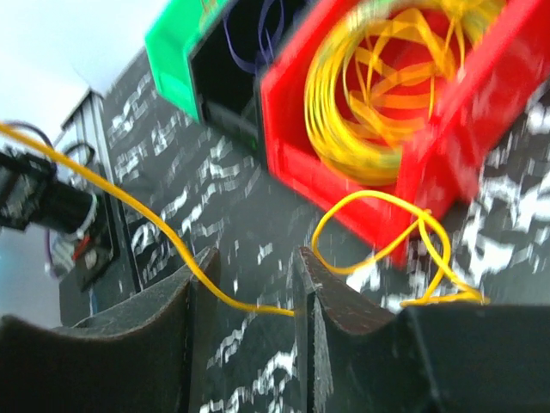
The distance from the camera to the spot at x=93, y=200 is 458 mm.
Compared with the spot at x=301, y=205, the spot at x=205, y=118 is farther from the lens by 59 mm.
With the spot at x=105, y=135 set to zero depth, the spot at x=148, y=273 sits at -211 mm.
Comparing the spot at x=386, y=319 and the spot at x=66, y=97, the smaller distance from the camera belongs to the spot at x=386, y=319.
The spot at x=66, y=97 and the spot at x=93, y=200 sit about 323 mm from each other.
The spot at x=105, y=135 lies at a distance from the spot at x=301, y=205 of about 422 mm.
